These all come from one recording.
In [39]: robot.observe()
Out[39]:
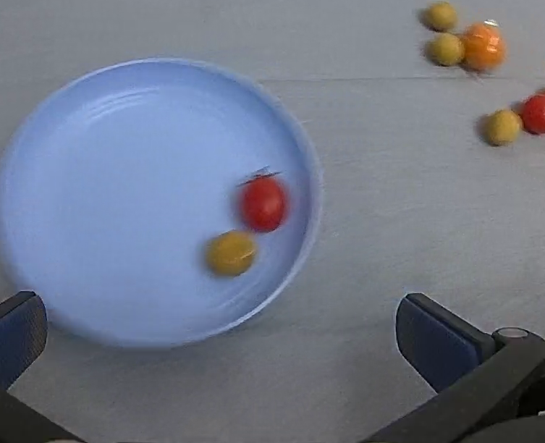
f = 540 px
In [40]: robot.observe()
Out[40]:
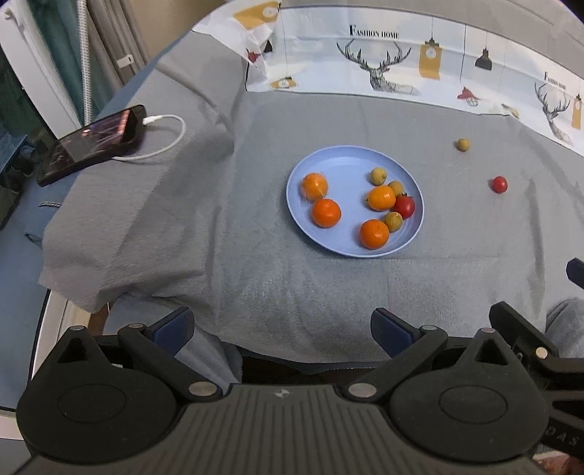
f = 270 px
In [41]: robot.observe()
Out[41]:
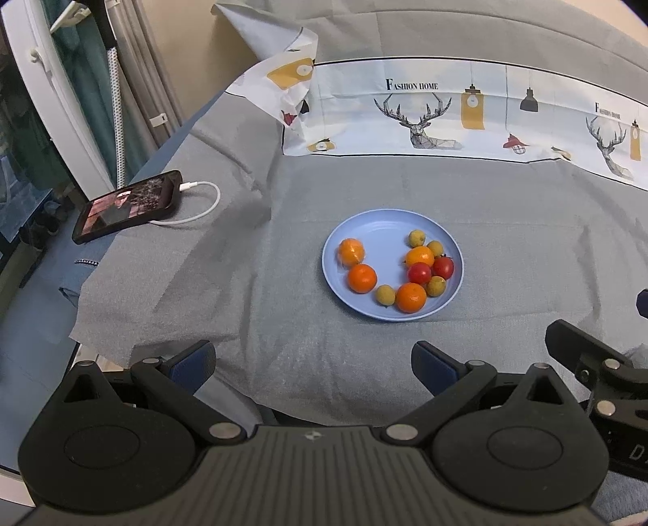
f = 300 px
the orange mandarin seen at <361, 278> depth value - 0.379 m.
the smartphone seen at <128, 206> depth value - 0.307 m.
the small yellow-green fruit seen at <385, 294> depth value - 0.368 m.
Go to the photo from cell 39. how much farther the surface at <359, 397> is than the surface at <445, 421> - 0.224 m.
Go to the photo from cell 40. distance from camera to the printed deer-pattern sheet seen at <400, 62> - 0.537 m.
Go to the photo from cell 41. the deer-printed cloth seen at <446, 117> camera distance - 0.629 m.
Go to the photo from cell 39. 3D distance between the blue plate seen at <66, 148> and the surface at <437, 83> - 0.282 m.
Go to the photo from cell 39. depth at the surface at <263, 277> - 0.310 m.
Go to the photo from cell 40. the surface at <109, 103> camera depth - 0.311 m.
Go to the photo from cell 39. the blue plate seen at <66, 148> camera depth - 0.333 m.
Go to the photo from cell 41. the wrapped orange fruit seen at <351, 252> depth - 0.402 m.
